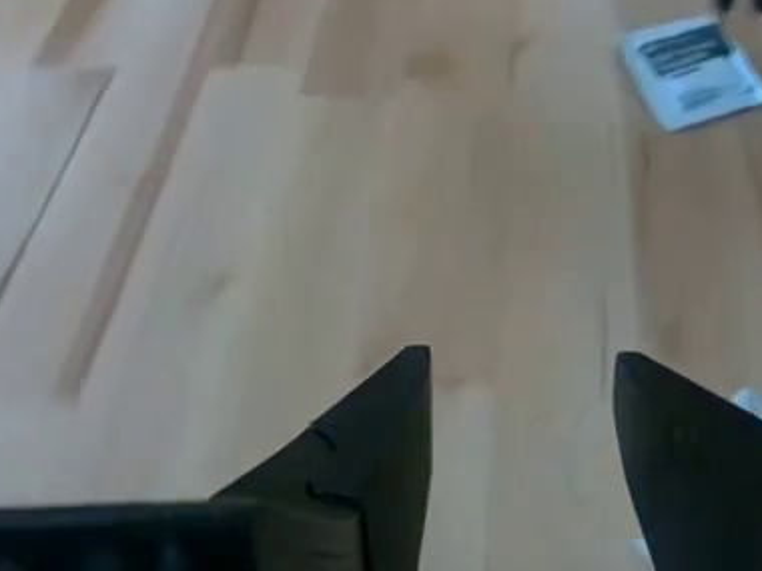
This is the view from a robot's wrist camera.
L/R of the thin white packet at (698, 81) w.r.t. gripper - Right.
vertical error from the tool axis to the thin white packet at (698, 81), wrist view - Up 3.6 centimetres.
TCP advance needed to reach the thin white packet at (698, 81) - 17.4 centimetres.
